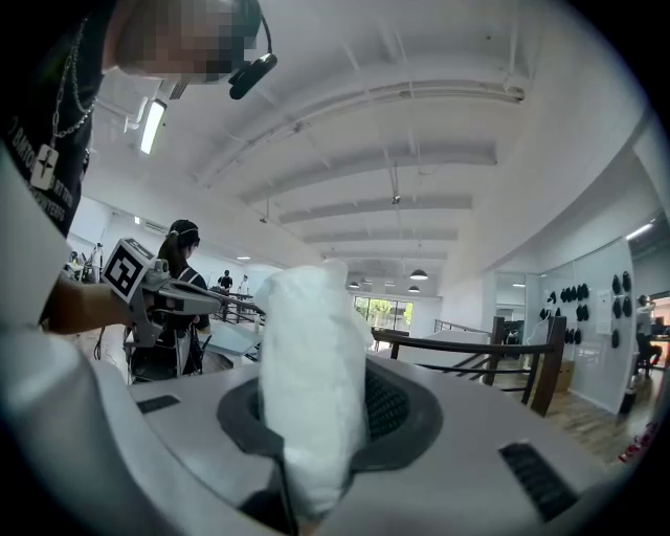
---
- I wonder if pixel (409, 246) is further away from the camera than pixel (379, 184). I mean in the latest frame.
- Yes.
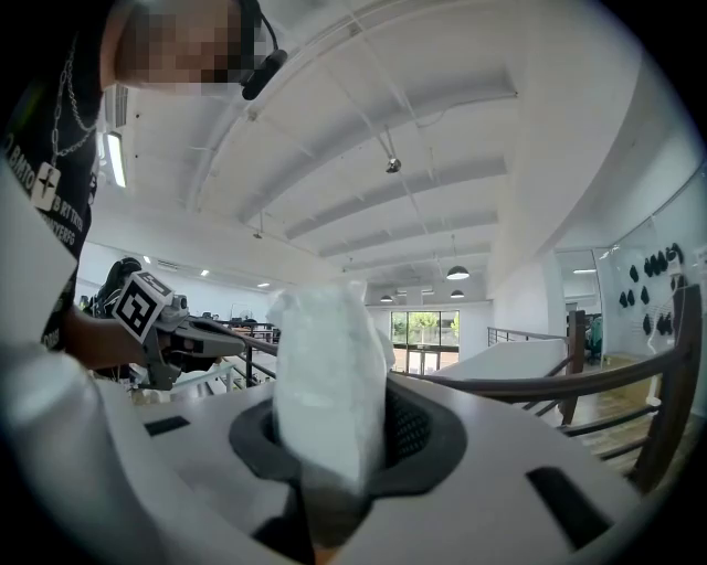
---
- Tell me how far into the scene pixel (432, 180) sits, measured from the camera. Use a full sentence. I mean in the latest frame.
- From the look of it, pixel (432, 180) is 8.5 feet from the camera.
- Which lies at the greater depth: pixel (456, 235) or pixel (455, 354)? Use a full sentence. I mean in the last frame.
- When pixel (456, 235) and pixel (455, 354) are compared by camera distance, the farther is pixel (455, 354).
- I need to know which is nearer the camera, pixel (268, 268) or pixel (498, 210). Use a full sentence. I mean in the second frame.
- Between pixel (268, 268) and pixel (498, 210), the one that comes first in depth is pixel (498, 210).
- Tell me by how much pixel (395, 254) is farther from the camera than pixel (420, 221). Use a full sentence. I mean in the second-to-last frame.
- The extra depth of pixel (395, 254) over pixel (420, 221) is 6.3 feet.
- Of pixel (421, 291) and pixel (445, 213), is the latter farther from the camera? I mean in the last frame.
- No.
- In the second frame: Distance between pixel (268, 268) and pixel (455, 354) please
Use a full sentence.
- From pixel (268, 268) to pixel (455, 354) it is 25.0 feet.
